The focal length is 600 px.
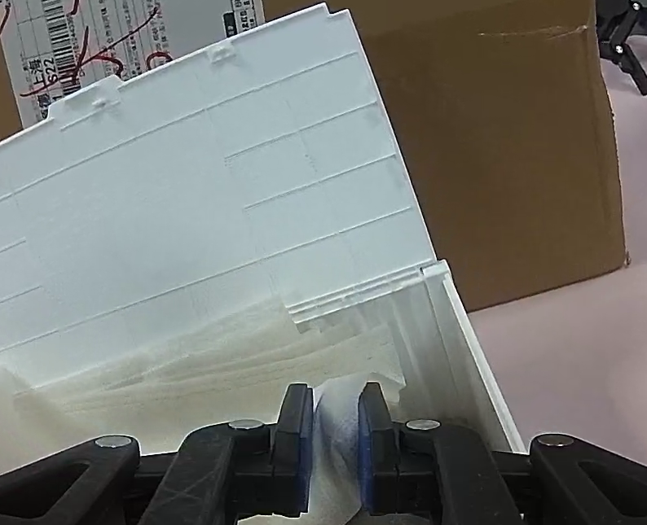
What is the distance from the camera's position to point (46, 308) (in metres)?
0.228

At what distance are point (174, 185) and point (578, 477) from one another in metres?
0.174

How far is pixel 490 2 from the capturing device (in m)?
0.234

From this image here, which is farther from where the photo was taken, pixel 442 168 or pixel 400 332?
pixel 442 168

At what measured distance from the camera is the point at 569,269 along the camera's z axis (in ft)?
1.024

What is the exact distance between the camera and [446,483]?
0.255ft

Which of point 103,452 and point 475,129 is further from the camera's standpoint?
point 475,129

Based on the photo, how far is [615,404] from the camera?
243mm

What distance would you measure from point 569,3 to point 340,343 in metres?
0.174

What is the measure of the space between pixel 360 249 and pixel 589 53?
0.141m

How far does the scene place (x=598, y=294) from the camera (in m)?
0.305

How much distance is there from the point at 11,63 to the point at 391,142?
19.0 cm

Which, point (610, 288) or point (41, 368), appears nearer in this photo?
point (41, 368)

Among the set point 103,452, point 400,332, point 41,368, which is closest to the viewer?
point 103,452

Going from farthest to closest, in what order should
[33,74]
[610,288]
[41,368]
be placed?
1. [610,288]
2. [33,74]
3. [41,368]

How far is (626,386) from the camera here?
0.249m

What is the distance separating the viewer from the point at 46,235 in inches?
8.78

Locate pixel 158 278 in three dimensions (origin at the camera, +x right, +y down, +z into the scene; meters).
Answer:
(-0.061, 0.006, 0.219)

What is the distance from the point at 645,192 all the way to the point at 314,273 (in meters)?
0.270

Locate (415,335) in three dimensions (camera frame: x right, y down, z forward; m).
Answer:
(0.031, 0.025, 0.205)

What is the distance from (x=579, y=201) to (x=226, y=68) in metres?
0.185

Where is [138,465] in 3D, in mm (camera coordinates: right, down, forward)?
(-29, 32, 90)

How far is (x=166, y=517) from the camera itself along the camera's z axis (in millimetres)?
69
